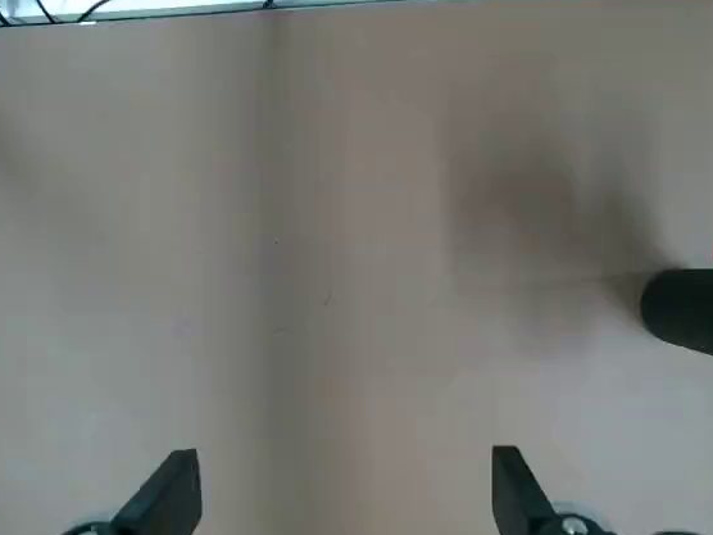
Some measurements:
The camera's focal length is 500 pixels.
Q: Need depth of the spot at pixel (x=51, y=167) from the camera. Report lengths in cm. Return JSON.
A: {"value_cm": 67.2}
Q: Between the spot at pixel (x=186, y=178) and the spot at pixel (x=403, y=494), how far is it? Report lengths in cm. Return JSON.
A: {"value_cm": 50.2}
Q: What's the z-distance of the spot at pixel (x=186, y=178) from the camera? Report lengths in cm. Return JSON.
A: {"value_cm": 66.1}
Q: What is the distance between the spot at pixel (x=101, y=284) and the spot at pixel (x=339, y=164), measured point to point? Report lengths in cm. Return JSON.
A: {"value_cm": 35.0}
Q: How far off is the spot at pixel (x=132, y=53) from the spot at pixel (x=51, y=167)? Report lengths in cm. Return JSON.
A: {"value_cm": 18.5}
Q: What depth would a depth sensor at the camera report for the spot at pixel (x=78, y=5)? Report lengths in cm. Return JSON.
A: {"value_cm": 67.2}
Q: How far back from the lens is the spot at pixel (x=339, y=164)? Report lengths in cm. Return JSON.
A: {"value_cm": 64.9}
